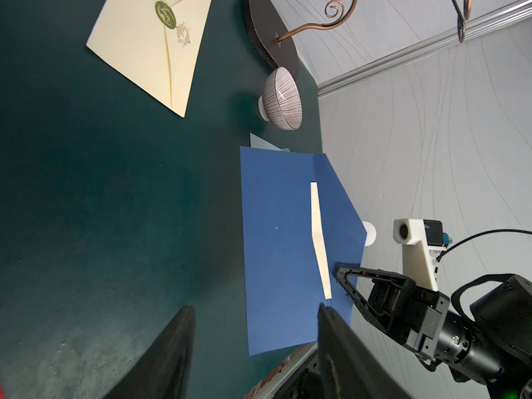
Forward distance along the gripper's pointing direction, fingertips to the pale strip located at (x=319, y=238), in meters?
0.167 m
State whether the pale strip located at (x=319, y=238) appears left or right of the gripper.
right
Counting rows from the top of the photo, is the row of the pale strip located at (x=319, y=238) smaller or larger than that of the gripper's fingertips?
smaller
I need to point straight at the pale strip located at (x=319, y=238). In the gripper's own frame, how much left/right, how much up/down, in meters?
0.078 m right, then 0.089 m down
